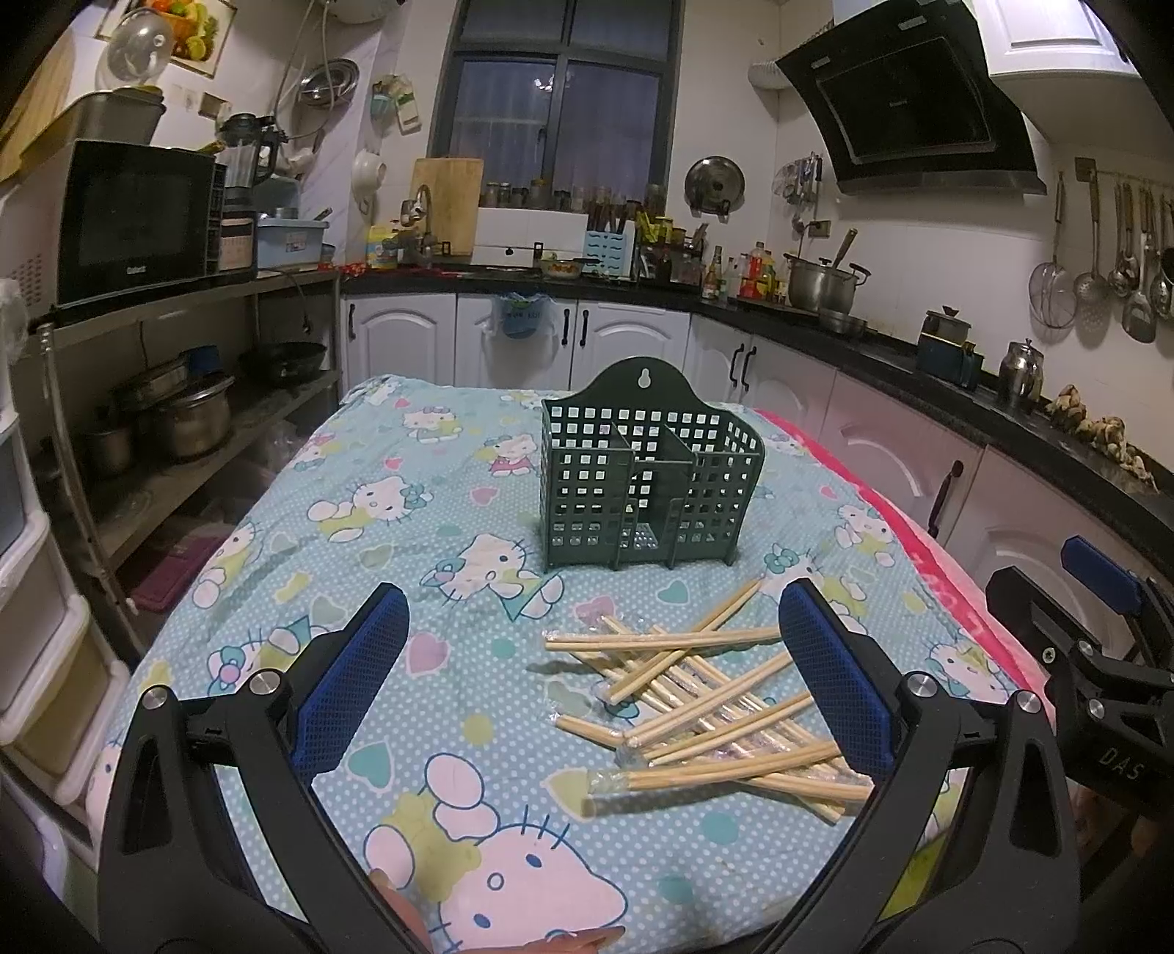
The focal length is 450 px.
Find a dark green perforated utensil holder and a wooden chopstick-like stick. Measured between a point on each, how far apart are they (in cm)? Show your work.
Dark green perforated utensil holder: at (650, 475), depth: about 35.9 cm
Wooden chopstick-like stick: at (760, 634), depth: about 29.5 cm
Offset across the image: about 13.7 cm
Depth offset = 35.9 - 29.5 = 6.4 cm
Straight-line distance = sqrt(offset across the image^2 + depth offset^2) = sqrt(13.7^2 + 6.4^2) = 15.1 cm
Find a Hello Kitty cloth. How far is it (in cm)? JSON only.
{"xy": [458, 789], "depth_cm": 17.7}
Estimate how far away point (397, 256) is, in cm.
164.0
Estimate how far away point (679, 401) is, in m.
0.394
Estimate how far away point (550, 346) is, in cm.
150.5
